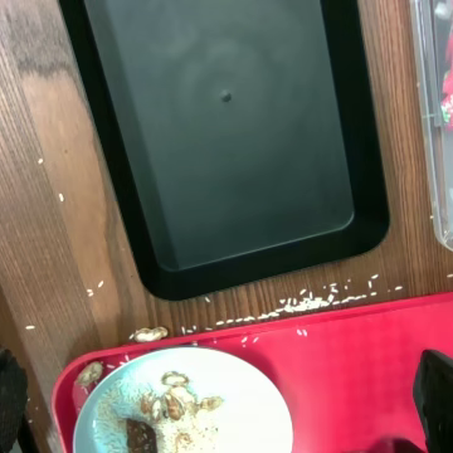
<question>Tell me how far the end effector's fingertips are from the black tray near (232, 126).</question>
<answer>24.7 cm</answer>
